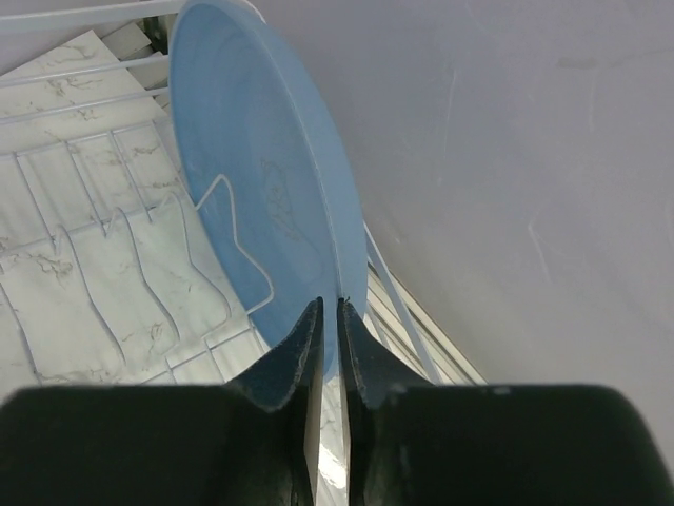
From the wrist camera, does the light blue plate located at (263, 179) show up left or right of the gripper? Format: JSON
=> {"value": "left"}
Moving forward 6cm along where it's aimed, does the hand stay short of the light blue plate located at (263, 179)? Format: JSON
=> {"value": true}
